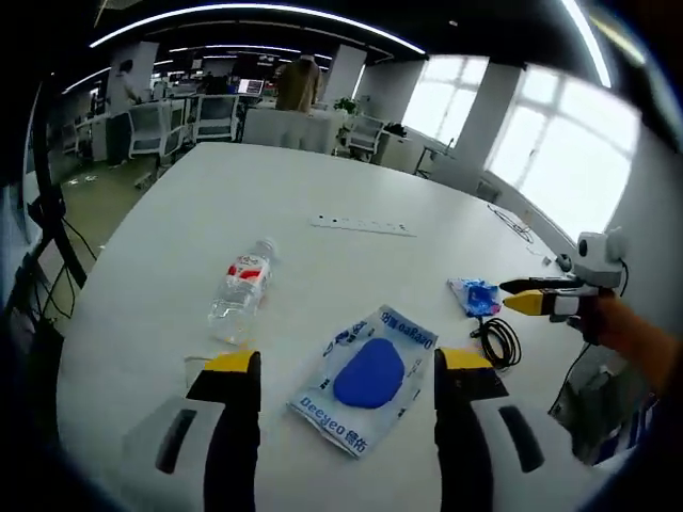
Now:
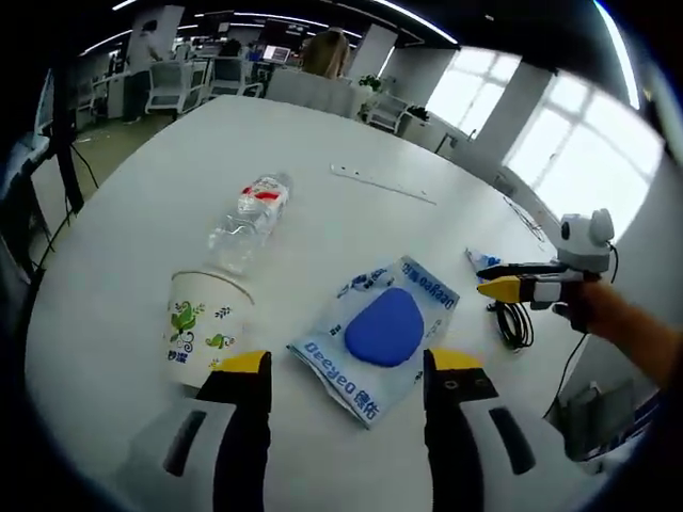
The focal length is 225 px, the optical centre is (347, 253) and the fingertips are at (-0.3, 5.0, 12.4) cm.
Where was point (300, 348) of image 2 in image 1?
[296, 404]
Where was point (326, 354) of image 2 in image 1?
[319, 405]
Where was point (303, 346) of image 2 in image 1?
[299, 401]
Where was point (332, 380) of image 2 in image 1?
[325, 426]
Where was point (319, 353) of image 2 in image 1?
[312, 405]
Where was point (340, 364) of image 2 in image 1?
[331, 411]
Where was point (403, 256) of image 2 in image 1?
[382, 306]
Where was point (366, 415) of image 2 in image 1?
[356, 449]
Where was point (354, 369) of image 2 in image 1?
[343, 414]
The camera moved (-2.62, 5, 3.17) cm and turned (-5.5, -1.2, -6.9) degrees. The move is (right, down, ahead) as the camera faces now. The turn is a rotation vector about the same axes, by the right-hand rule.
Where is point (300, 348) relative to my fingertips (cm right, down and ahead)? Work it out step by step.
Match in image 1: (296, 404)
Lens distortion: too large to triangulate
Estimated depth ≈ 17.1 cm
Right of the camera ≈ -3.9 cm
Down from the camera ≈ 7.8 cm
Offset = (right, down, depth) − fingertips = (-3.9, 7.8, 17.1) − (-0.3, 5.0, 12.4) = (-3.6, 2.8, 4.7) cm
Between the fingers? no
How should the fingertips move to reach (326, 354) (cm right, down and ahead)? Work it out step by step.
Match in image 1: (319, 405)
Lens distortion: too large to triangulate
Estimated depth ≈ 18.3 cm
Right of the camera ≈ -1.8 cm
Down from the camera ≈ 8.9 cm
Offset = (right, down, depth) − fingertips = (-1.8, 8.9, 18.3) − (-0.3, 5.0, 12.4) = (-1.5, 3.9, 5.9) cm
Between the fingers? no
